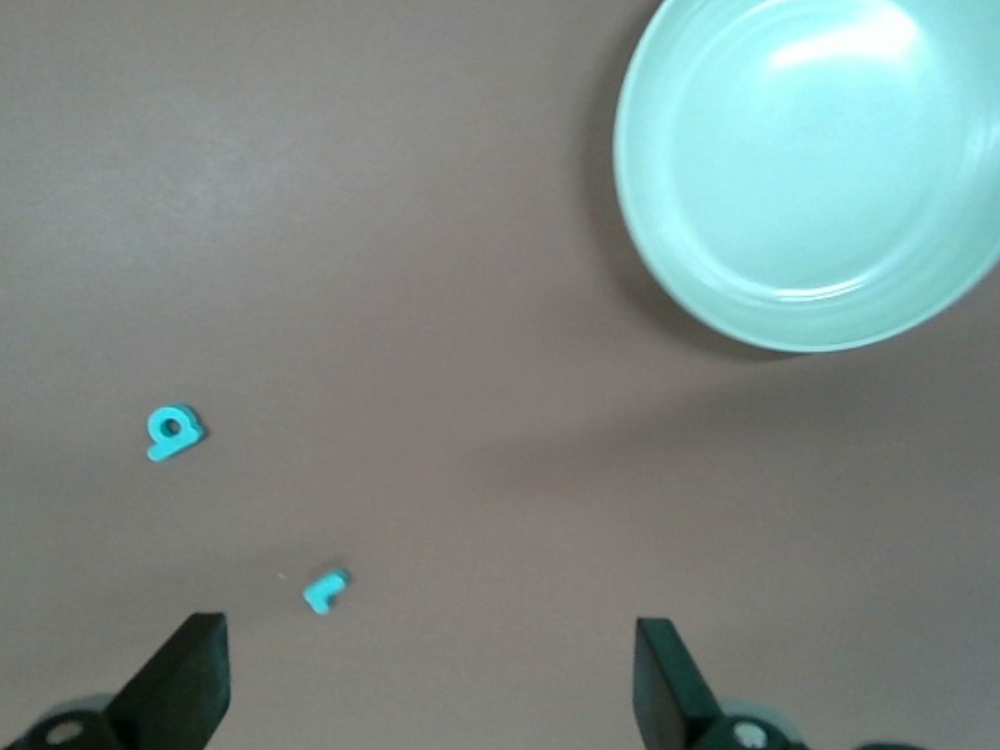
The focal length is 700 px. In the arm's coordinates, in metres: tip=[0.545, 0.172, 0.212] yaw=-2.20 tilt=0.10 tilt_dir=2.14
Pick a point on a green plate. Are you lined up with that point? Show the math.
Green plate: pixel (822, 143)
Spot straight below the gripper: (474, 407)
Error right in the picture ≈ 0.172 m
Error up in the picture ≈ 0.133 m
Picture right, in the arm's axes = (cos(yaw), sin(yaw)) = (cos(-2.20), sin(-2.20)) = (-0.589, -0.808)
Picture up, in the arm's axes = (-sin(yaw), cos(yaw)) = (0.808, -0.589)
Move = error right × picture right + error up × picture up = 0.172 × (-0.589, -0.808) + 0.133 × (0.808, -0.589) = (0.006, -0.217) m
Target = tip + move = (0.545, 0.172) + (0.006, -0.217) = (0.551, -0.045) m
Distance to move = √(0.006² + (-0.217)²) = 0.217 m
Lined up (within 0.02 m)? 0.217 ≥ 0.02, so no
